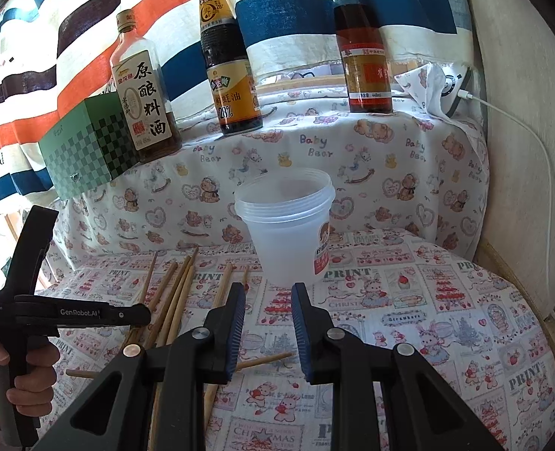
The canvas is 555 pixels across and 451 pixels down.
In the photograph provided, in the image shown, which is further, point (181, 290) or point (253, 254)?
point (253, 254)

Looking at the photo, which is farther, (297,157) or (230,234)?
(230,234)

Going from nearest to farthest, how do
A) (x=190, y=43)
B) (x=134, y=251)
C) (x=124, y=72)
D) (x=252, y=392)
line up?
(x=252, y=392) < (x=124, y=72) < (x=190, y=43) < (x=134, y=251)

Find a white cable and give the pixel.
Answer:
[546,154]

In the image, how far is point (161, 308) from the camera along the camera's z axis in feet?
0.784

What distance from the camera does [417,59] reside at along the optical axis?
19.6cm

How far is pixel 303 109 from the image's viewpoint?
32.6 centimetres

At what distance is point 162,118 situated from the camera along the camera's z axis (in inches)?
10.33

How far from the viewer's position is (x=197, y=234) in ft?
1.079

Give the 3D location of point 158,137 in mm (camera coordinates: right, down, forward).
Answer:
(-164, -123, 273)

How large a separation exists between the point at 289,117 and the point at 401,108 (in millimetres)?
178

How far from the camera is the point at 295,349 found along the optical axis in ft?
0.576

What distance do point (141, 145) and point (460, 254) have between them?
20.57 inches

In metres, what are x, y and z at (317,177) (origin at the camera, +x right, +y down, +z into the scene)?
(0.041, -0.050, 0.235)

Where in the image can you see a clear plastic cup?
[287, 232]

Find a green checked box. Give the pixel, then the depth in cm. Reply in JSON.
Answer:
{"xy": [88, 146], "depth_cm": 23.2}

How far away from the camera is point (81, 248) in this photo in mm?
367

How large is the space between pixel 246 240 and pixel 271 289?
0.105 m

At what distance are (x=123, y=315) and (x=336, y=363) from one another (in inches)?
7.74

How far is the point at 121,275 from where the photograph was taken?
308mm
